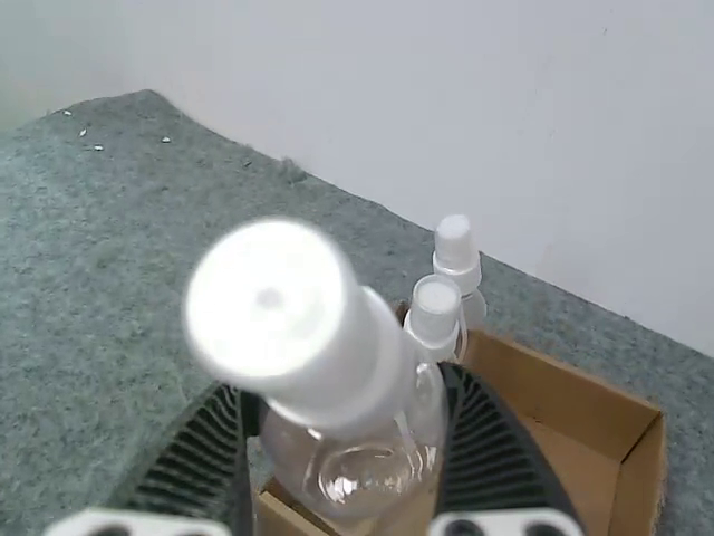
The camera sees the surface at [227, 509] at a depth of 83 millimeters.
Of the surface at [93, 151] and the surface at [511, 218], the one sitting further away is the surface at [93, 151].
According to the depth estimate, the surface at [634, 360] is 414 millimeters from the camera.
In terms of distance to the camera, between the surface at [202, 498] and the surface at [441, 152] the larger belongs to the surface at [441, 152].
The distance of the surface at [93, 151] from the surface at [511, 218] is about 458 millimeters.
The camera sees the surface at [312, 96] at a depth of 533 millimeters.
